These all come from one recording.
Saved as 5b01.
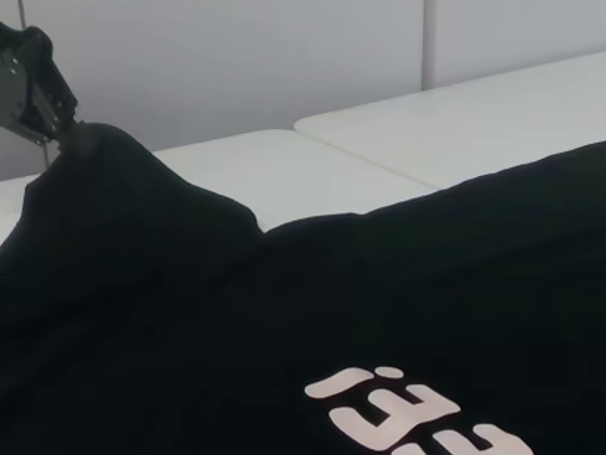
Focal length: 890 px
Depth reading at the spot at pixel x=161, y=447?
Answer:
38.3cm
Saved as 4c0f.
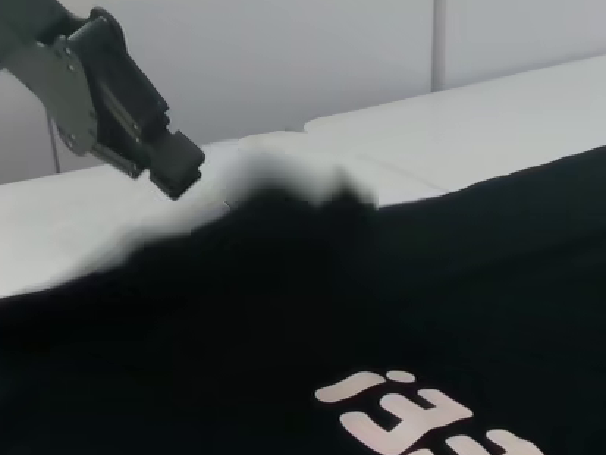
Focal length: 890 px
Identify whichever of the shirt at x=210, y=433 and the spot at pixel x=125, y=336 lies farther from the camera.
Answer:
The spot at pixel x=125, y=336
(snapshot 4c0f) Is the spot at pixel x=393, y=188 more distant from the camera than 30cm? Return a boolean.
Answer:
True
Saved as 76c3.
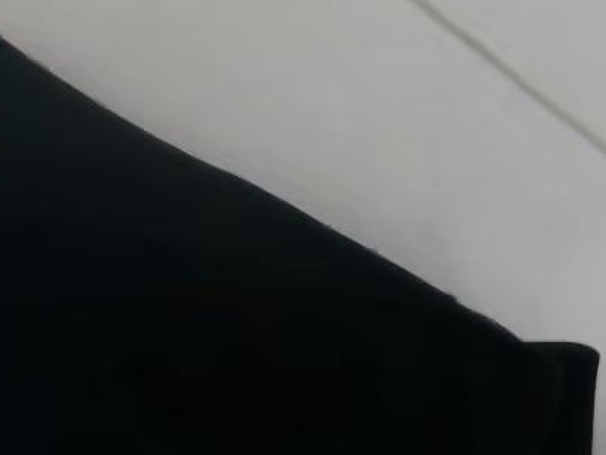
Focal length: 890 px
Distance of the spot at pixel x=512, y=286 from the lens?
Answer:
31.0cm
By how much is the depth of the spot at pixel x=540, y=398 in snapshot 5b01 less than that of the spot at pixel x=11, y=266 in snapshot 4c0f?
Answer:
17.8cm
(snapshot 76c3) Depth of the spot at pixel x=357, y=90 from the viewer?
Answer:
32.4cm
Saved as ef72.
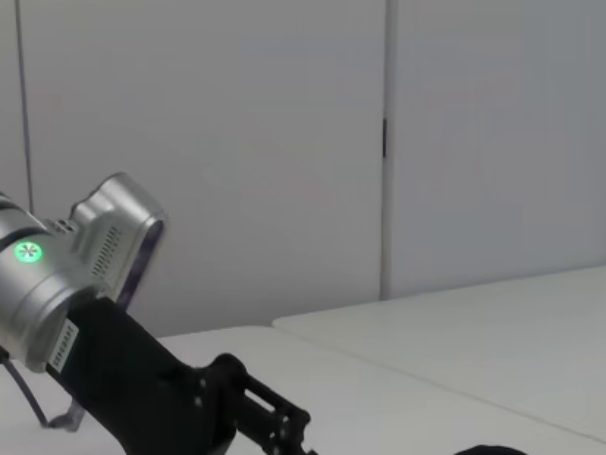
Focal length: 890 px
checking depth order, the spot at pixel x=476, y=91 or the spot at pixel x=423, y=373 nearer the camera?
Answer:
The spot at pixel x=423, y=373
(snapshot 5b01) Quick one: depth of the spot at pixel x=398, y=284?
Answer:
52.7cm
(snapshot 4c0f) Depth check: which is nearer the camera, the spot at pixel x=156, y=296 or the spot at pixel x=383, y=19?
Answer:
The spot at pixel x=156, y=296
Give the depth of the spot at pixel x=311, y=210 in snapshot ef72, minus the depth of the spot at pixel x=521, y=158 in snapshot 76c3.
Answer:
69.2cm
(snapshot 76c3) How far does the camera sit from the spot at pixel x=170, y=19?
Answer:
31.3cm
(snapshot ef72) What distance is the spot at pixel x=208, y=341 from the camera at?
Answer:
87.8cm
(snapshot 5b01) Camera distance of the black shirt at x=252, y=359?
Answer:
45.0cm
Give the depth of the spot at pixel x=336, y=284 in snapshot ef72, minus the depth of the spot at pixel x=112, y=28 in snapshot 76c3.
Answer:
74.8cm
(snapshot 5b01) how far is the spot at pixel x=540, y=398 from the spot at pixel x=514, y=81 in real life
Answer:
63.2cm
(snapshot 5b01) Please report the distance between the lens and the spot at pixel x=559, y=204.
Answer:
63.3cm
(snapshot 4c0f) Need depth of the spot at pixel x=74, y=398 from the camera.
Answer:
42.2cm
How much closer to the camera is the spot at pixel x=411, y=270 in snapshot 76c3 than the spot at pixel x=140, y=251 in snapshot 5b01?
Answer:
23.7cm
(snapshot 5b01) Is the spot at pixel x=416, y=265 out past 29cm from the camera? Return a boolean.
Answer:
True
